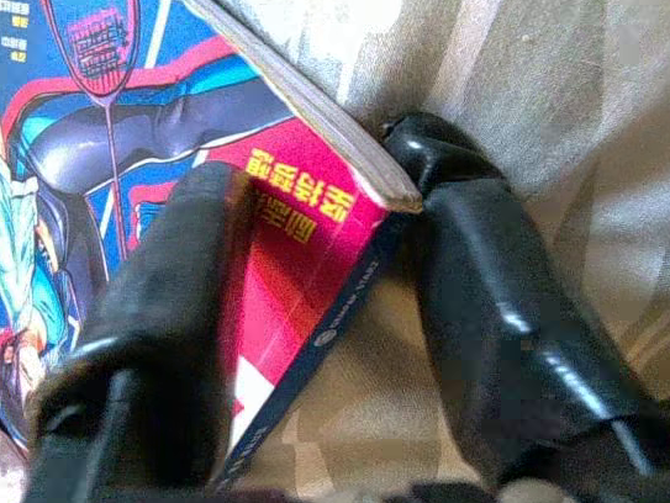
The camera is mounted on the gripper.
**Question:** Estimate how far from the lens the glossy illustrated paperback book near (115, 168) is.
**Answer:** About 13.1 centimetres.

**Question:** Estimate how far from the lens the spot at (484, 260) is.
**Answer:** About 7.4 centimetres.

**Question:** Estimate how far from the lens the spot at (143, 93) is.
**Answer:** About 11.8 centimetres.

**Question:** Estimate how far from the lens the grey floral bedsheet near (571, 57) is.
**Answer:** About 8.1 centimetres.

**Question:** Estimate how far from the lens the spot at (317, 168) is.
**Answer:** About 9.4 centimetres.

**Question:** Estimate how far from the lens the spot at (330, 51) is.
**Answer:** About 9.8 centimetres.

